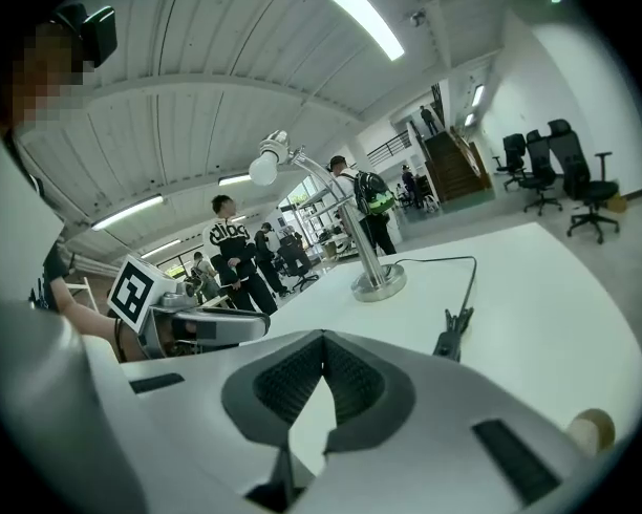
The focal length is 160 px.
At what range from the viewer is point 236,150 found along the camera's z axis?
7.303 ft

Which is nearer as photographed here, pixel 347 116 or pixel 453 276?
pixel 453 276

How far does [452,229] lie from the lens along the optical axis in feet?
7.76

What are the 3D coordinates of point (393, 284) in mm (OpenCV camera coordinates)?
(164, 63, 335)

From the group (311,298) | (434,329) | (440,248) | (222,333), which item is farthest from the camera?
(311,298)

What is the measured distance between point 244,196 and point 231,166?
1624 mm

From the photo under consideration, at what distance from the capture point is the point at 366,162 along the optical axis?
9.728 feet

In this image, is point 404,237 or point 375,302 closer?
point 375,302

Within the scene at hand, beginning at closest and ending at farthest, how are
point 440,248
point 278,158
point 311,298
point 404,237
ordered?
point 278,158
point 440,248
point 311,298
point 404,237

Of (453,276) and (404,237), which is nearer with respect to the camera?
(453,276)

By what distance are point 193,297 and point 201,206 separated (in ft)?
14.49

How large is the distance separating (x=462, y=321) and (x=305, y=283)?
3.30m

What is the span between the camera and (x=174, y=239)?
11.806 ft

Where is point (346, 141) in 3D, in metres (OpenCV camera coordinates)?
(0.560, -2.532, 2.969)

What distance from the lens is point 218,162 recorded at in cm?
225.2

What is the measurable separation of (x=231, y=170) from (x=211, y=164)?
1.716 feet

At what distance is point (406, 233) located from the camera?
3247 mm

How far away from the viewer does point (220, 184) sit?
7.839ft

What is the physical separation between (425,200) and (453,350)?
4.19 metres

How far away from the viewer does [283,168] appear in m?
3.54

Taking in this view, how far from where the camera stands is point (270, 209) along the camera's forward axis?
493.0cm

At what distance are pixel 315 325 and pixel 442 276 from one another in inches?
12.54

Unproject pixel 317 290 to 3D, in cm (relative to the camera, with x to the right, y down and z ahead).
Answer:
(-1.4, 12.9, 60.9)
